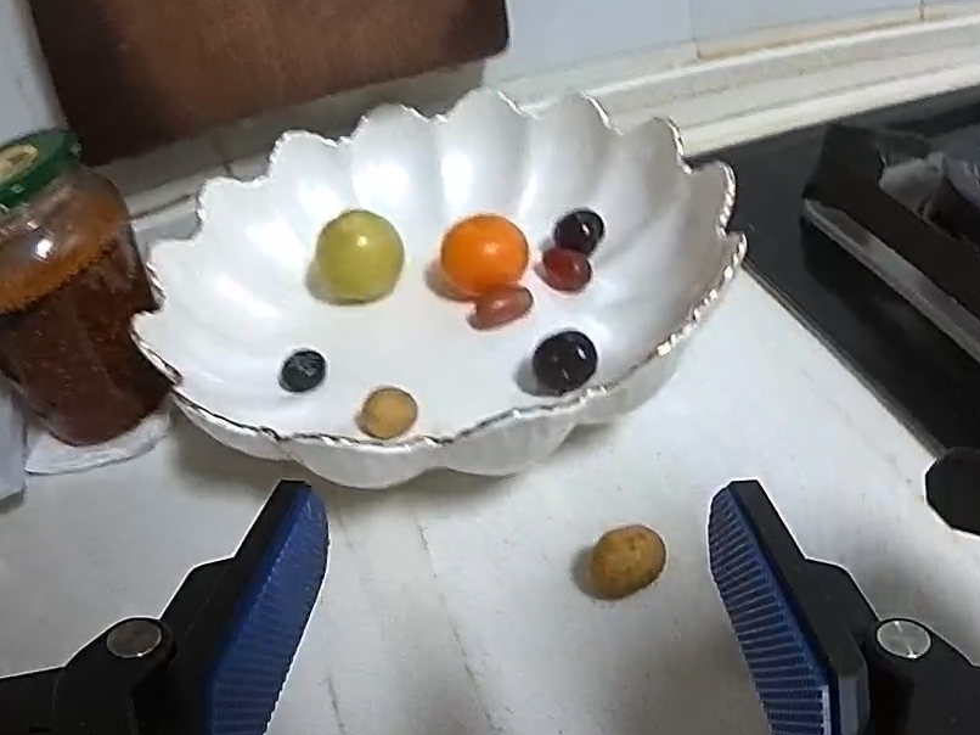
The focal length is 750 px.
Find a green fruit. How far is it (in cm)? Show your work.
Location: (359, 250)
Endpoints: (359, 209), (359, 302)
Size in the image = 302 - 209 = 93 px
Real size ~ 4.8 cm
Depth = focal length * real size / size in the image = 750 * 4.8 / 93 = 38.7 cm
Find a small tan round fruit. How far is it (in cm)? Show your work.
Location: (630, 557)
Endpoints: (589, 572), (664, 547)
Size in the image = sqrt((664 - 589)**2 + (572 - 547)**2) = 79 px
Real size ~ 2.7 cm
Depth = focal length * real size / size in the image = 750 * 2.7 / 79 = 25.6 cm
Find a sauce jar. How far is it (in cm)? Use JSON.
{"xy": [41, 267], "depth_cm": 28.1}
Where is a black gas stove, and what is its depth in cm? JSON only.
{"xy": [921, 234], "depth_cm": 32.7}
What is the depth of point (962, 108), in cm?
41.9
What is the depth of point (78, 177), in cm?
30.6
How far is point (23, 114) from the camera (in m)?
0.38
